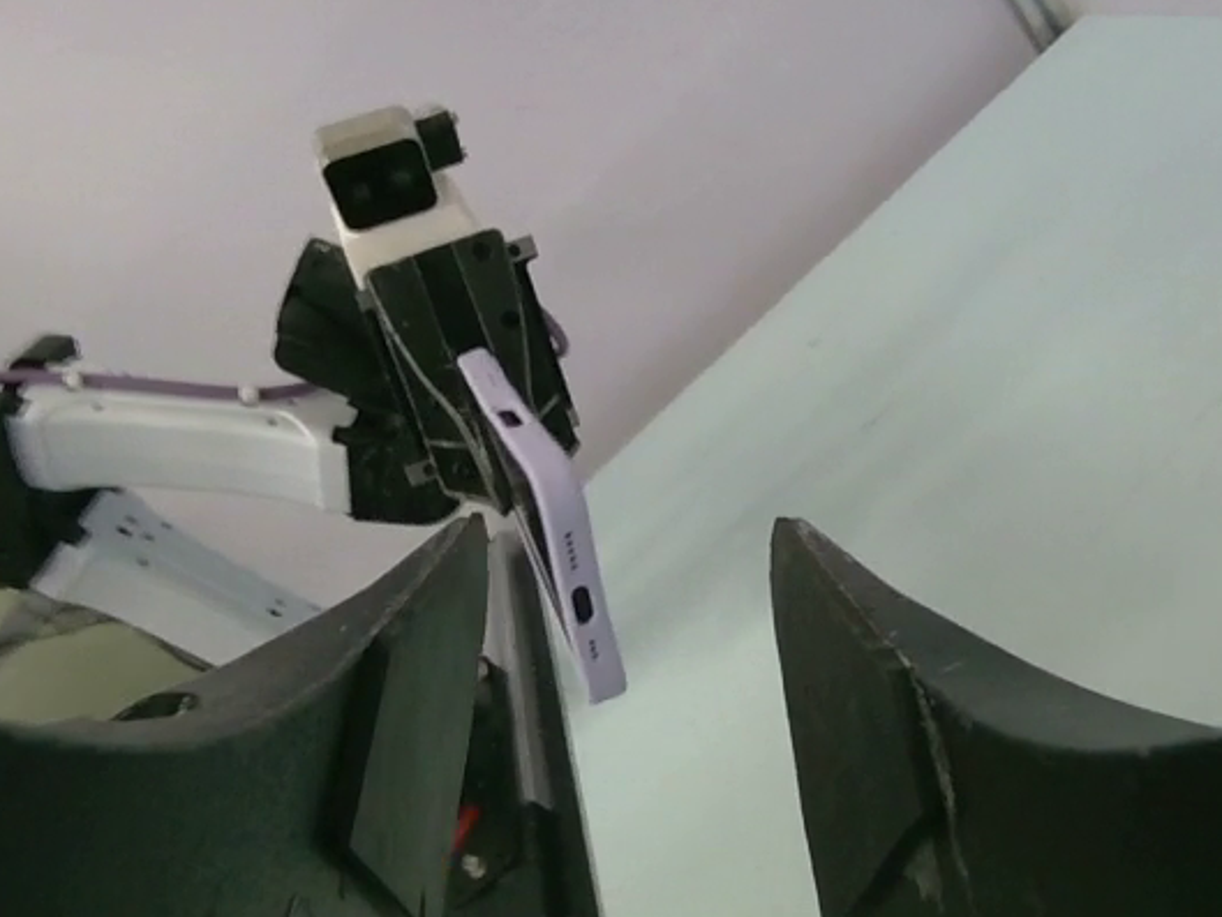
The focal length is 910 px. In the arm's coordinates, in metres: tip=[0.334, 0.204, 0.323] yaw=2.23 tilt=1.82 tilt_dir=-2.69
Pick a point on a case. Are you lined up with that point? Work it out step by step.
Case: at (546, 516)
Where the gripper would land if lowered straight down: below the picture
Offset right in the picture ≈ -0.043 m
Offset up in the picture ≈ 0.060 m
Picture right, in the arm's axes = (cos(yaw), sin(yaw)) = (cos(2.23), sin(2.23)) = (-0.612, 0.790)
Picture up, in the arm's axes = (-sin(yaw), cos(yaw)) = (-0.790, -0.612)
Move = offset right × picture right + offset up × picture up = -0.043 × (-0.612, 0.790) + 0.060 × (-0.790, -0.612) = (-0.021, -0.071) m
Target = tip + move = (0.334, 0.204) + (-0.021, -0.071) = (0.313, 0.133) m
Distance to move = √((-0.021)² + (-0.071)²) = 0.074 m
Lined up (within 0.02 m)? 0.074 ≥ 0.02, so no
